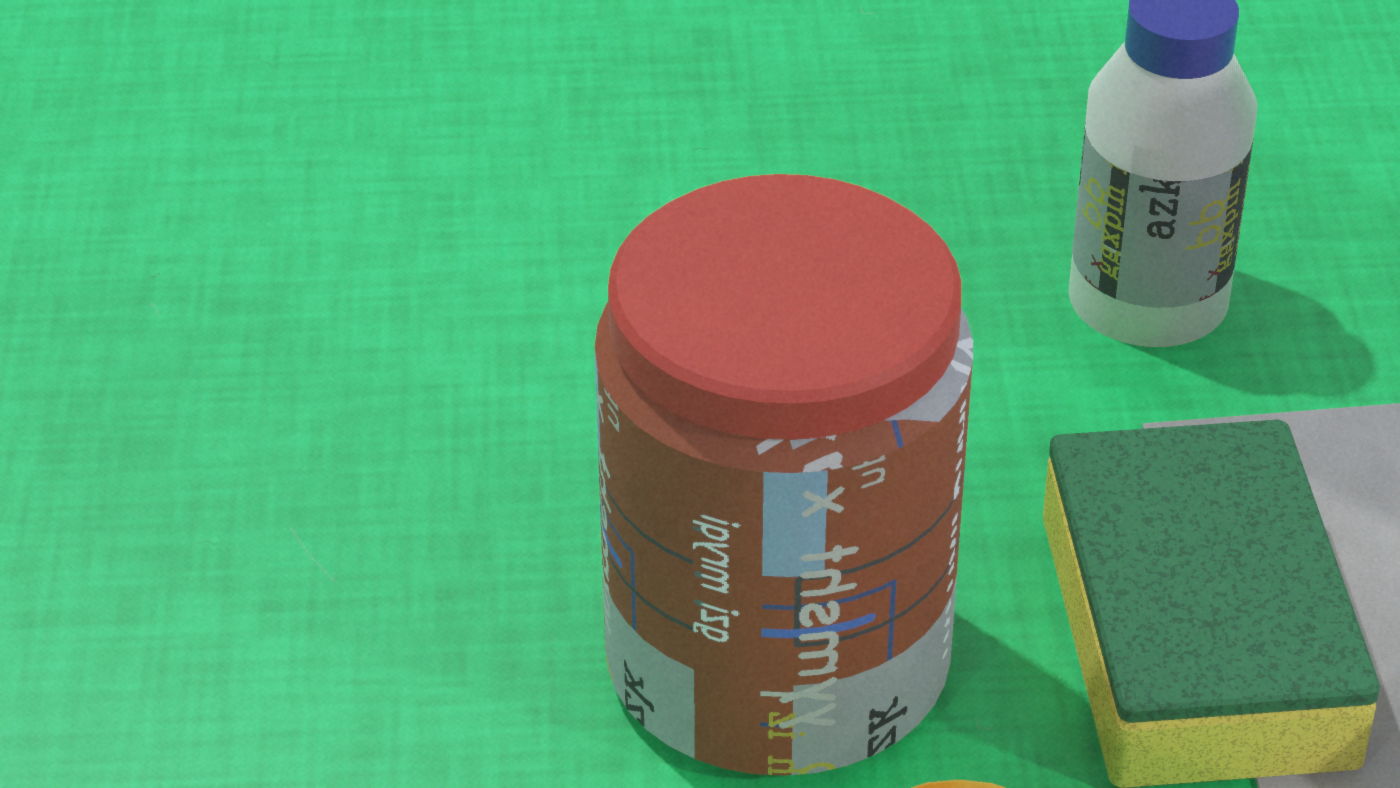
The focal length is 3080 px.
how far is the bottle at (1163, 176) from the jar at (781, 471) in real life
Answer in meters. Approx. 0.206 metres
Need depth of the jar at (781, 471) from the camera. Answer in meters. Approx. 0.693 metres
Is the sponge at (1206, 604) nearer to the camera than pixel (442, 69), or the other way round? The sponge at (1206, 604)
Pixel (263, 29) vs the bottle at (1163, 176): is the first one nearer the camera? No
